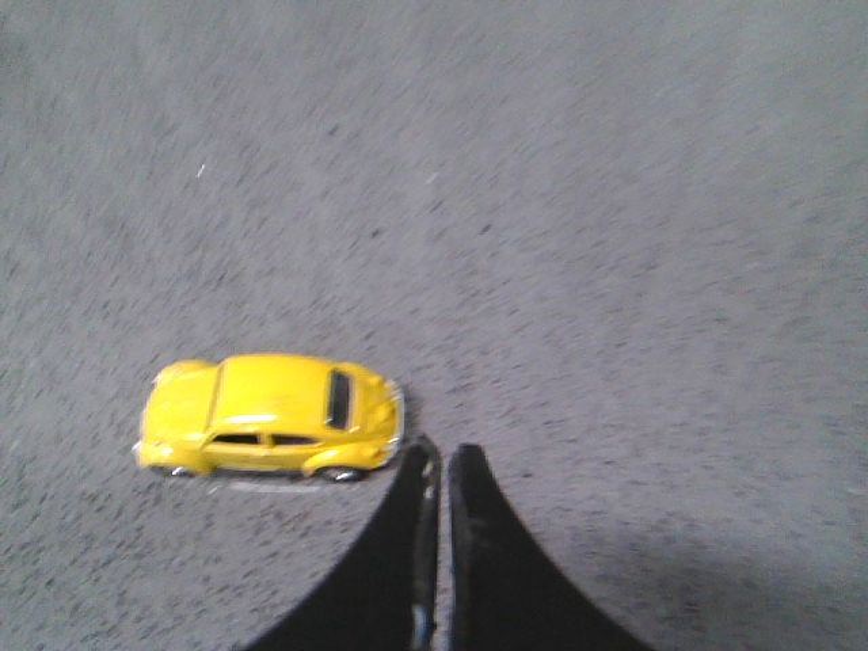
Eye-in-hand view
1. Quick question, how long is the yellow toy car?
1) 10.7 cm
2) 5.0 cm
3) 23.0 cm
1
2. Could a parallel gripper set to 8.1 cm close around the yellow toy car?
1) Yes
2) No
1
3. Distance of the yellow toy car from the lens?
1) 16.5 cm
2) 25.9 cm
2
